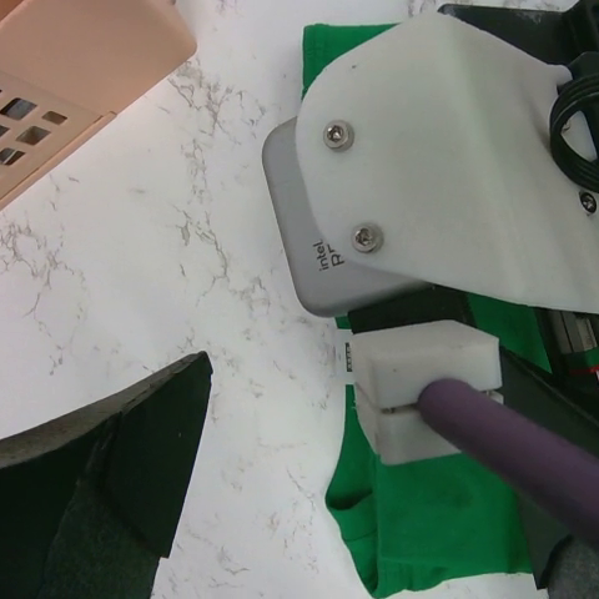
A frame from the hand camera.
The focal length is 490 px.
What lateral correction lines the TCP up with the green cloth seen at x=428, y=523? Use a full sentence. With respect to the gripper tips, the lateral displacement of the green cloth seen at x=428, y=523 is 4.0 cm to the right.
Give me the depth of the green cloth seen at x=428, y=523. Use a full sentence. The distance between the camera and the green cloth seen at x=428, y=523 comes out to 25.0 cm.
